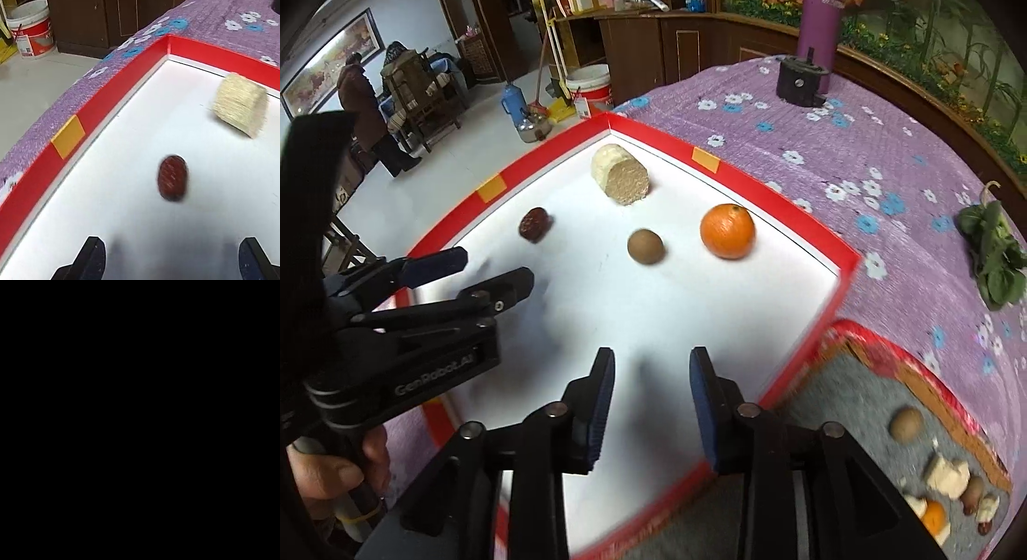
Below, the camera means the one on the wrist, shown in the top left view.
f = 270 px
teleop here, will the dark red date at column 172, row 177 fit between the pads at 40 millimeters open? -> yes
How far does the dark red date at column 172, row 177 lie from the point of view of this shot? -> 14.5 centimeters
